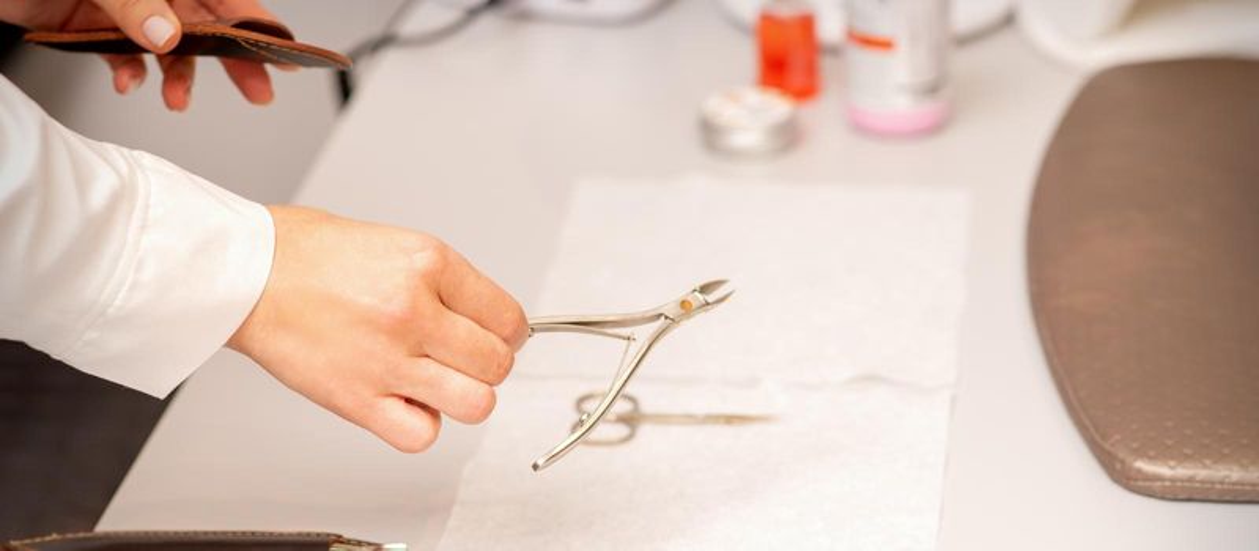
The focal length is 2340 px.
> Less than 0.63m from the camera: is that where the white paper napkin seen at [778, 271] is?
Nope
> Pixel [1209, 40] is it farther from camera than pixel [902, 321]?
Yep
> If I'm looking through this camera, how far away is pixel [778, 136]? [meters] Leave out the unit.
1.69
> Say the depth of the small round metal tin. [meters] Leave out the unit.
1.68
> how far is it the white paper napkin seen at [778, 271] to the small round metal tin seen at [748, 122]
[meters] Leave out the unit.
0.17
